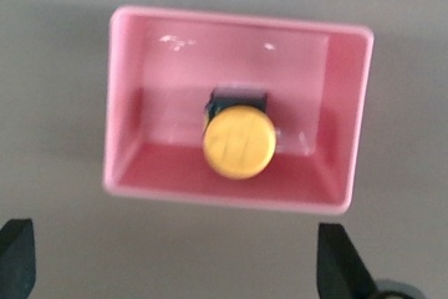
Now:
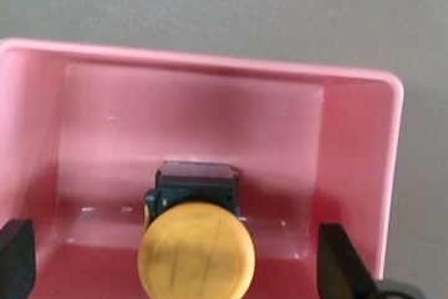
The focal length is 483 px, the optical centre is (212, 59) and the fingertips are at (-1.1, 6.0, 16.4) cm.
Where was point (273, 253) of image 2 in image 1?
[290, 149]
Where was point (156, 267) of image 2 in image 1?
[214, 145]
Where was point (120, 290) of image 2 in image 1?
[188, 167]
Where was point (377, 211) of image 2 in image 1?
[354, 121]
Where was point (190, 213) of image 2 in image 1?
[235, 113]
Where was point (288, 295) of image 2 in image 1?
[299, 174]
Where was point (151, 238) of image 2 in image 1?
[212, 128]
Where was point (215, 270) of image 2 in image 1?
[251, 147]
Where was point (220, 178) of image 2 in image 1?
[254, 98]
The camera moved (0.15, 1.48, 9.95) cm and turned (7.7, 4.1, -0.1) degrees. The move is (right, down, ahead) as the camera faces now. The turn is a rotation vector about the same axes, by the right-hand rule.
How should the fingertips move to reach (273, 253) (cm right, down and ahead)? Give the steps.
Match in image 1: (290, 149)
Lens distortion: small
With the camera's turn undone = (290, 149) rotated by (-7.7, -4.1, 0.1) degrees = (257, 217)
Disparity in y = 217 - 253 = -36 px
Pixels from centre = 217 - 59 = 158 px
Depth = (focal length × move down - pixels from centre × move ahead) / disparity = (483 × 1.48 - 158 × 9.95) / (-36) = (714.84 - 1572.1) / (-36) = -857.26 / (-36) = 23.8 cm
Right of the camera = (x - centre x) × depth / focal length = (273 - 212) × 23.8 / 483 = 3.0 cm
Down from the camera = (y - centre y) × depth / focal length = (253 - 59) × 23.8 / 483 = 9.6 cm
From the fingertips = (right, down, depth) - fingertips = (3.0, 9.6, 23.8) - (-1.1, 6.0, 16.4) = (4.1, 3.6, 7.4) cm
If I closed now, would that point be between the fingertips? no
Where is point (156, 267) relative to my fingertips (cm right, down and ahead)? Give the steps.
Match in image 1: (214, 145)
Lens distortion: small
With the camera's turn undone = (214, 145) rotated by (-7.7, -4.1, 0.1) degrees = (179, 214)
Disparity in y = 214 - 267 = -53 px
Pixels from centre = 214 - 59 = 155 px
Depth = (focal length × move down - pixels from centre × move ahead) / disparity = (483 × 1.48 - 155 × 9.95) / (-53) = (714.84 - 1542.25) / (-53) = -827.41 / (-53) = 15.6 cm
Right of the camera = (x - centre x) × depth / focal length = (156 - 212) × 15.6 / 483 = -1.8 cm
Down from the camera = (y - centre y) × depth / focal length = (267 - 59) × 15.6 / 483 = 6.7 cm
From the fingertips = (right, down, depth) - fingertips = (-1.8, 6.7, 15.6) - (-1.1, 6.0, 16.4) = (-0.7, 0.7, -0.8) cm
If I closed now, would that point be between the fingertips? yes
